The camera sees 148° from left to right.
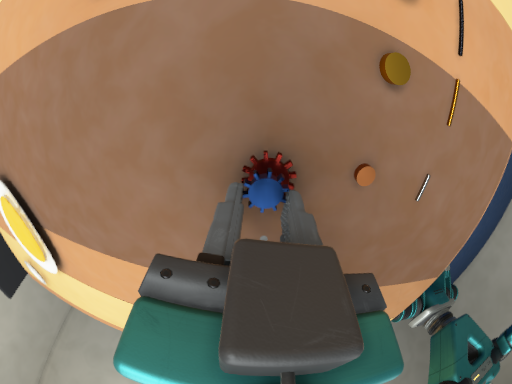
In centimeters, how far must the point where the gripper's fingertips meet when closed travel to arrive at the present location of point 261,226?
4.9

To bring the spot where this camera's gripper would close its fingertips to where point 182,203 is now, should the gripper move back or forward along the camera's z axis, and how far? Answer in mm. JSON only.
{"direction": "forward", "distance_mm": 30}

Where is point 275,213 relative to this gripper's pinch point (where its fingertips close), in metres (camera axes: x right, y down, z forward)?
(0.013, 0.013, 0.032)

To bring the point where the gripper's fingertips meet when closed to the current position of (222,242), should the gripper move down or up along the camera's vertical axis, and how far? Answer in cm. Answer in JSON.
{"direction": "down", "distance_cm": 1.7}

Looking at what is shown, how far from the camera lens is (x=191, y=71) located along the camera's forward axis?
0.126 metres

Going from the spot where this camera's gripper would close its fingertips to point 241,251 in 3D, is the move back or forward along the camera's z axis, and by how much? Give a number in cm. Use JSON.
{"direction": "back", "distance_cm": 10.7}

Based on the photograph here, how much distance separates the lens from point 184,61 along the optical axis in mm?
122

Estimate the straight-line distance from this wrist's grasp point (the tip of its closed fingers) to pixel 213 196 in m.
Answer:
0.052

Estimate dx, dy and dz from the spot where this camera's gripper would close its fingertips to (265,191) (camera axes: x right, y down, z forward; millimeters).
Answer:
(1, -8, -15)

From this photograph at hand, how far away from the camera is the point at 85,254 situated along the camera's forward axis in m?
0.258

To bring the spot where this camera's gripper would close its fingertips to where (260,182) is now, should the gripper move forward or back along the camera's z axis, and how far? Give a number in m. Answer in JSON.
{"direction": "back", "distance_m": 0.018}

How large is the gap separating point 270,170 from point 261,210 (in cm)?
3.3

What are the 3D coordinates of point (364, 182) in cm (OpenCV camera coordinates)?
(9.9, -0.9, 16.2)

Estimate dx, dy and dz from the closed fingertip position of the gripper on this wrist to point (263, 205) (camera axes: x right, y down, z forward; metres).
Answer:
(0.000, 0.003, -0.009)

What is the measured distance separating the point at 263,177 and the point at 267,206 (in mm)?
24

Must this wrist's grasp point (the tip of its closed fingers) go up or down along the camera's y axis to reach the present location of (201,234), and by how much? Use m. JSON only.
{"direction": "down", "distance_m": 0.039}

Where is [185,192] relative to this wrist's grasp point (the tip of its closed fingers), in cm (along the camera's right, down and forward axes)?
(-7.3, -0.7, 2.3)

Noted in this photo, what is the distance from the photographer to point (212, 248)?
0.089m

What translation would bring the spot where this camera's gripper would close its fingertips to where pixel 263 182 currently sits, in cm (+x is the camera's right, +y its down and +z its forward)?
(0.0, -1.4, -1.8)

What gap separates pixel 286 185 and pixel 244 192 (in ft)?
0.105
